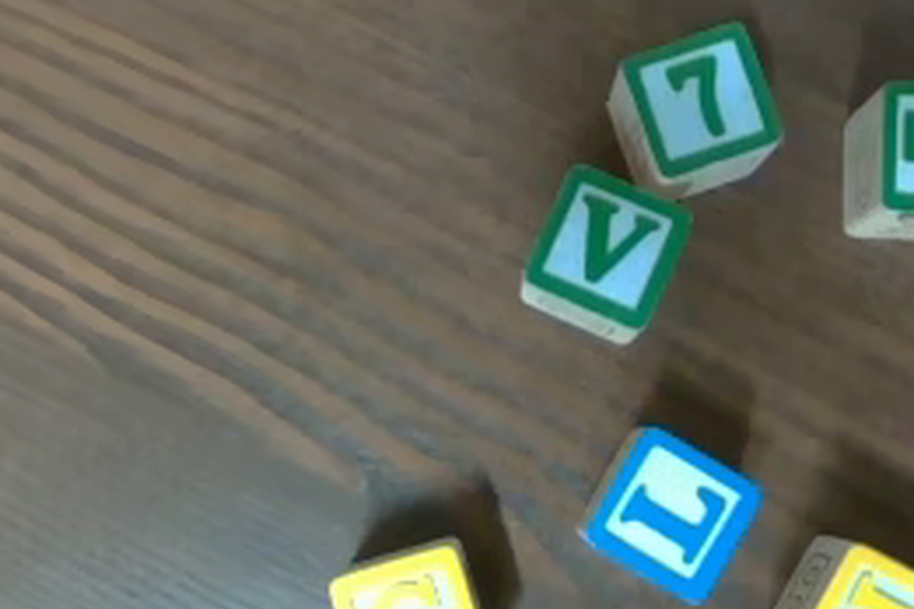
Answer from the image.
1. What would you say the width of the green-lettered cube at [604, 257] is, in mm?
31
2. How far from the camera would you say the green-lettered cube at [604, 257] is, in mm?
257
